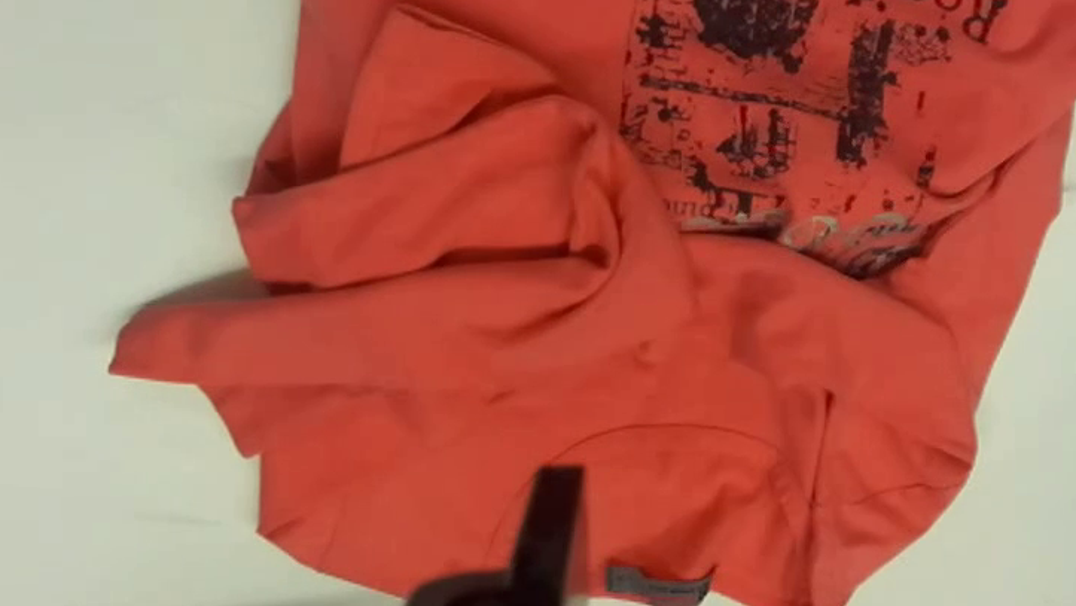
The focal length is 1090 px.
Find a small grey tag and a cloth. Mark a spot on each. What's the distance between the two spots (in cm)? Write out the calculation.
Small grey tag: pixel (667, 593), depth: about 52.6 cm
Cloth: pixel (648, 206), depth: about 42.7 cm
Gap across the image: about 17.2 cm
Depth gap = 52.6 - 42.7 = 9.9 cm
Distance = sqrt(gap across the image^2 + depth gap^2) = sqrt(17.2^2 + 9.9^2) = 19.8 cm
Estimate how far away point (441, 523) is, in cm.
50.2
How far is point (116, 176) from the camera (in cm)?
44.4
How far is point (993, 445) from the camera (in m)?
0.539
